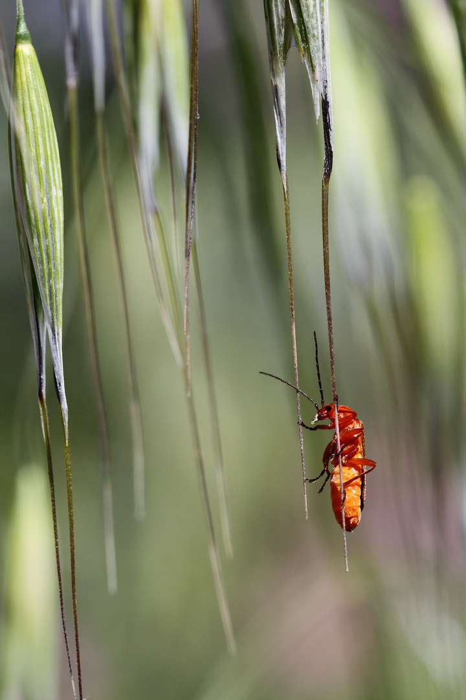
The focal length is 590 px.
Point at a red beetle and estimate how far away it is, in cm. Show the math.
Position in the image: (345, 455)
Opposite edges: (314, 334), (357, 524)
Size in pixels = √((357 - 314)² + (524 - 334)²) = 195 px
Real size ≈ 1.5 cm
Distance from the camera = focal length × real size / size in pixels = 590 × 1.5 / 195 = 4.5 cm
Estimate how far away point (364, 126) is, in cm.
3.9
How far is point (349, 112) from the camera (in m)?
0.039
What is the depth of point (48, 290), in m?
0.026
